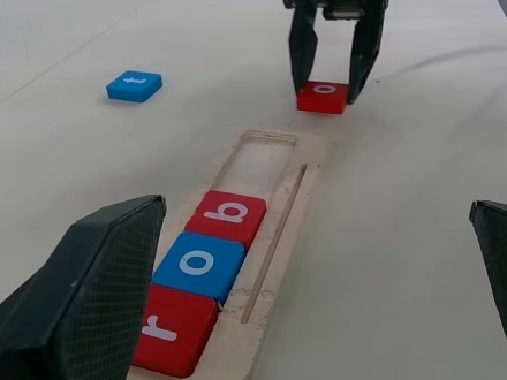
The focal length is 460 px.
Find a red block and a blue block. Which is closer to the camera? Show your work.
Red block: pixel (180, 318), depth ≈ 15.7 cm
Blue block: pixel (201, 264), depth ≈ 17.8 cm
Depths: 15.7 < 17.8
Closer: red block
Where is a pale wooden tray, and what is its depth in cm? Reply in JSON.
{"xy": [272, 166], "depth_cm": 24.5}
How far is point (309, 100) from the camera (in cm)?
29.0
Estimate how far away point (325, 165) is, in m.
0.251
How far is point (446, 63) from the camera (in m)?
0.339
